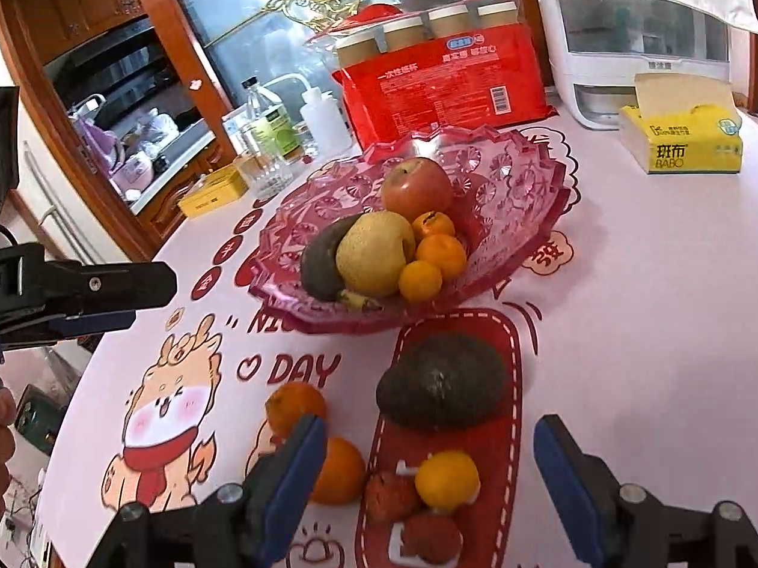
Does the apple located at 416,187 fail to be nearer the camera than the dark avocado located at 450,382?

yes

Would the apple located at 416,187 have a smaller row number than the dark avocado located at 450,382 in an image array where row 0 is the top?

yes

